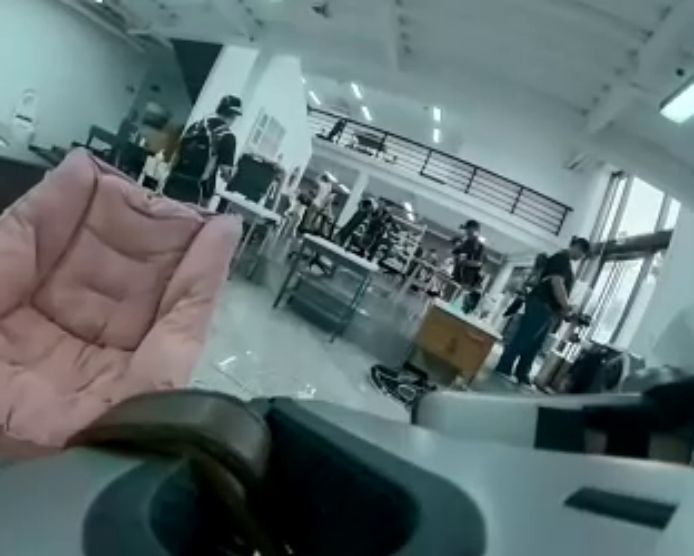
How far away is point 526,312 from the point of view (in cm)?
362.9

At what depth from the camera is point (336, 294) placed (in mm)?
3347

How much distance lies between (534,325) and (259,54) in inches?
172.94

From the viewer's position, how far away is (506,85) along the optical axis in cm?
284.3

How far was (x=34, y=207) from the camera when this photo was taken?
631 mm

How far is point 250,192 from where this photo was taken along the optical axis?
3.503m

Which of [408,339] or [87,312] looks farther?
[408,339]

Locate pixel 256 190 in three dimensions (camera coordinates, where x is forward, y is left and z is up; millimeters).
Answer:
(3504, 970, 969)

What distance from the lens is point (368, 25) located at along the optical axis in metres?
2.731

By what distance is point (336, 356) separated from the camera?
2.774m

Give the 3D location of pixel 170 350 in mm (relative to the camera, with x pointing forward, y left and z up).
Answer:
(638, 364, -162)

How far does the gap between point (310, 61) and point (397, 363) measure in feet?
10.852

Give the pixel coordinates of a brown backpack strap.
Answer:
(199, 428)

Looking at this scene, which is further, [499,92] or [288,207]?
[288,207]

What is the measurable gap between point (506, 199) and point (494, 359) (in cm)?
211.0

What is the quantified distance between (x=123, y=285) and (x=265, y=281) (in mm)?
2772

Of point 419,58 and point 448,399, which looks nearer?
point 448,399

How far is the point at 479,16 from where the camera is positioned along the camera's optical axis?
2.104 m
